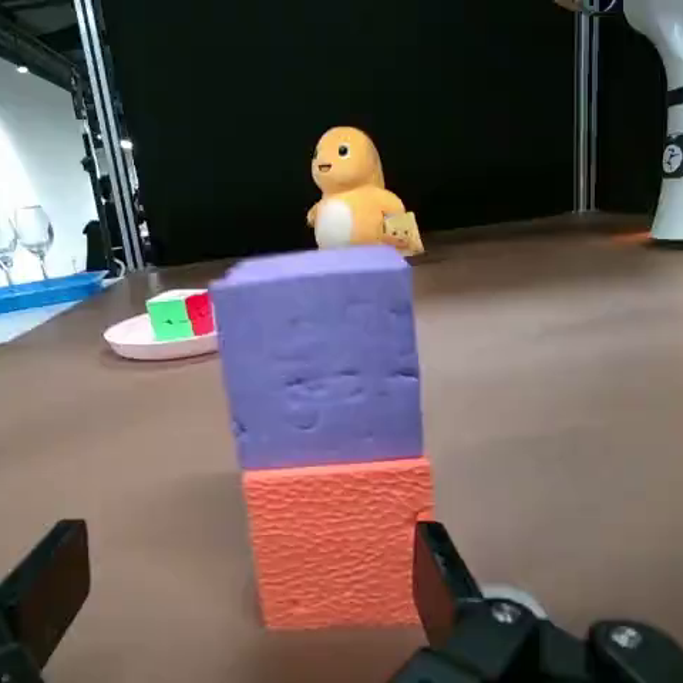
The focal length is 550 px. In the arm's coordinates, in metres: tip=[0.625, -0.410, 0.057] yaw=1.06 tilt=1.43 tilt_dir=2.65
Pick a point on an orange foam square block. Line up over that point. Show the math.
Orange foam square block: at (330, 525)
Going straight down, the gripper lands at: (285, 682)
Offset right in the picture: about 0.021 m
Offset up in the picture: about 0.021 m
Picture right, in the arm's axes = (cos(yaw), sin(yaw)) = (cos(1.06), sin(1.06)) = (0.489, 0.872)
Picture up, in the arm's axes = (-sin(yaw), cos(yaw)) = (-0.872, 0.489)
Move = offset right * picture right + offset up * picture up = 0.021 * (0.489, 0.872) + 0.021 * (-0.872, 0.489) = (-0.008, 0.029) m
Target = tip + move = (0.625, -0.410) + (-0.008, 0.029) = (0.617, -0.381) m
Distance to move = sqrt((-0.008)^2 + 0.029^2) = 0.030 m
Lined up before the move (within 0.02 m)? 0.030 >= 0.02, so no
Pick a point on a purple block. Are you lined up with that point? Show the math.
Purple block: at (318, 349)
Going straight down, the gripper lands at: (285, 682)
Offset right in the picture: about 0.025 m
Offset up in the picture: about 0.023 m
Picture right, in the arm's axes = (cos(yaw), sin(yaw)) = (cos(1.06), sin(1.06)) = (0.489, 0.872)
Picture up, in the arm's axes = (-sin(yaw), cos(yaw)) = (-0.872, 0.489)
Move = offset right * picture right + offset up * picture up = 0.025 * (0.489, 0.872) + 0.023 * (-0.872, 0.489) = (-0.008, 0.033) m
Target = tip + move = (0.625, -0.410) + (-0.008, 0.033) = (0.617, -0.377) m
Distance to move = sqrt((-0.008)^2 + 0.033^2) = 0.034 m
Lined up (within 0.02 m)? 0.034 >= 0.02, so no
